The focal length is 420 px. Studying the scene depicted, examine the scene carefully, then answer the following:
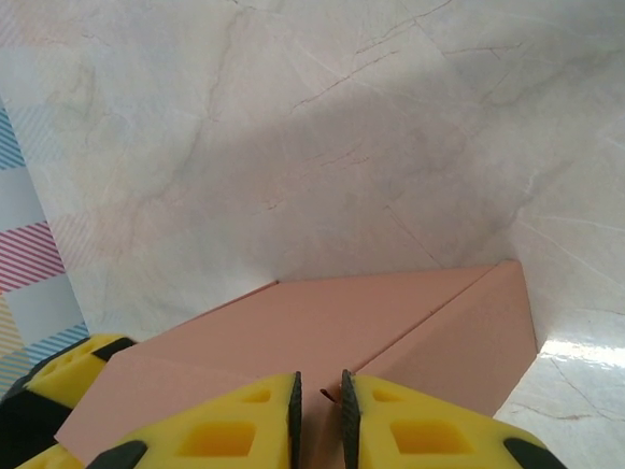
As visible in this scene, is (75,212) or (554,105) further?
(75,212)

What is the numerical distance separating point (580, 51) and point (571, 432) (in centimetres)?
14.2

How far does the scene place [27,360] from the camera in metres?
0.641

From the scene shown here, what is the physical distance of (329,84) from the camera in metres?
0.194

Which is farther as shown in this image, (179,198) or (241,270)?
(179,198)

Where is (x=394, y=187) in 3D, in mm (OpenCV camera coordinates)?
(36, -21, 187)

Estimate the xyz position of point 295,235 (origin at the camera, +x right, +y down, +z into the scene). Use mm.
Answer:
(-10, 0, 243)

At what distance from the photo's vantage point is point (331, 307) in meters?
0.170

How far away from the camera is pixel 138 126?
0.333 meters

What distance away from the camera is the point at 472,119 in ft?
0.507

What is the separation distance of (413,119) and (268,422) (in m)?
0.137

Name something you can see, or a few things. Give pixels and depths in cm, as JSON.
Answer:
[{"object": "paper box", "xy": [354, 321], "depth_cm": 14.4}]

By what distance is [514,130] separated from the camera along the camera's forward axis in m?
0.146

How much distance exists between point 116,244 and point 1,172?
330 millimetres

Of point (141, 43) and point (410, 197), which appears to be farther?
point (141, 43)

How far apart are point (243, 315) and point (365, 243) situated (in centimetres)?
6.8

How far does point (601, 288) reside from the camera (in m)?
0.142

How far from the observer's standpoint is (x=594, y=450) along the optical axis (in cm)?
16.1
